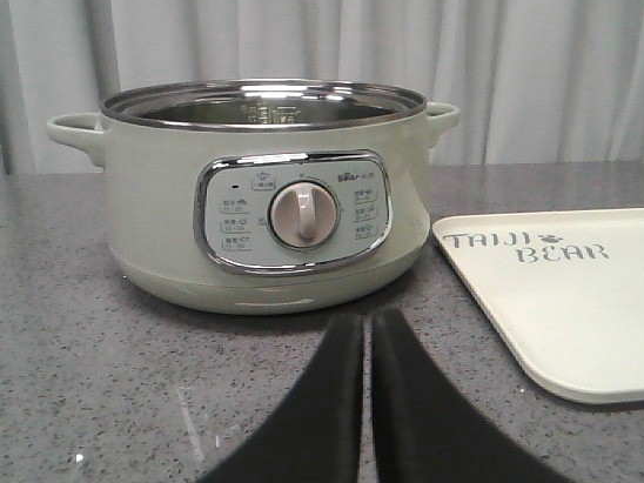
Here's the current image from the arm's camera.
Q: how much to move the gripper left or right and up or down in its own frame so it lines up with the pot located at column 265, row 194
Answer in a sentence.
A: Move 53mm to the left and 47mm down.
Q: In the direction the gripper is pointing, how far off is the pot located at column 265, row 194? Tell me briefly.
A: 214mm from the fingertips.
